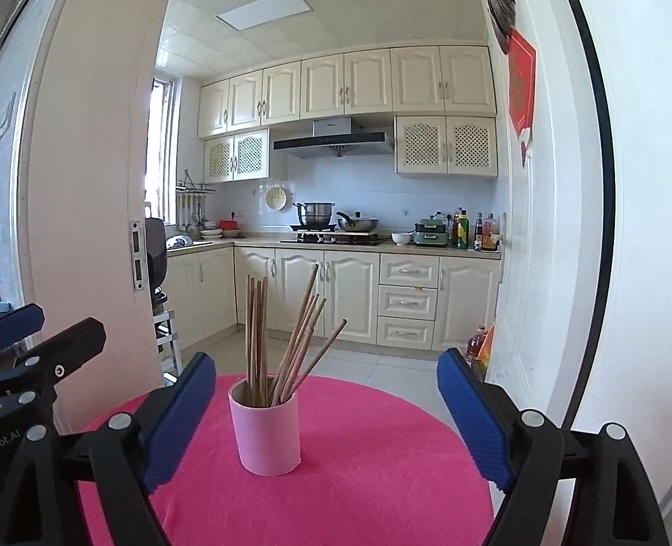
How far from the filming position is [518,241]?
0.84 metres

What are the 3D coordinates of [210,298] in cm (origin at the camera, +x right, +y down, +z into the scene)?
(-97.8, 20.2, 241.1)

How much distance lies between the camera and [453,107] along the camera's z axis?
2017mm

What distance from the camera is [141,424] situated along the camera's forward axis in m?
0.07

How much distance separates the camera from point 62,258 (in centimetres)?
40.8

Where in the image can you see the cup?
(266, 434)

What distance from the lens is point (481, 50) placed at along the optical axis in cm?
182.8

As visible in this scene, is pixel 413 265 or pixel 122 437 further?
pixel 413 265

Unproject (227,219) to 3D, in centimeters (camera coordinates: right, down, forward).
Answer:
(-112.1, -55.0, 322.7)

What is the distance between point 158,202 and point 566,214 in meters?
3.03

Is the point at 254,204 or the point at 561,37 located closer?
the point at 561,37

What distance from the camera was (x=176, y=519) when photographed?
246mm

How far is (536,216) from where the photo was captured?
628mm

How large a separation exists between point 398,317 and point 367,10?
213.1 centimetres

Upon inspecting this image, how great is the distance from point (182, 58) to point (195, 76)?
410 millimetres

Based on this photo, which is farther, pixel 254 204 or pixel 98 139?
pixel 254 204

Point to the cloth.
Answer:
(324, 538)

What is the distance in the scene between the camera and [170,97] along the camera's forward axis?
98.25 inches

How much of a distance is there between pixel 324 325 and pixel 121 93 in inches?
85.96
